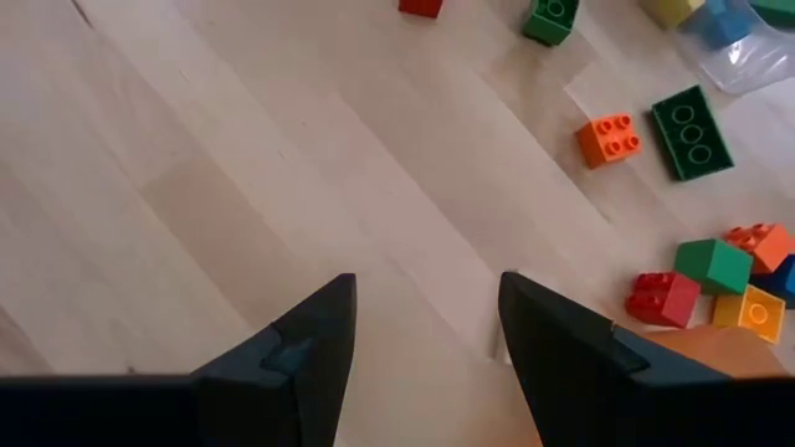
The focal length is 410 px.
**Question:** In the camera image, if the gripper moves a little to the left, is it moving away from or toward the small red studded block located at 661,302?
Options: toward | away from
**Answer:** away from

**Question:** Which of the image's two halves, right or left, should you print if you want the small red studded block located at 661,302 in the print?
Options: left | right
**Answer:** right

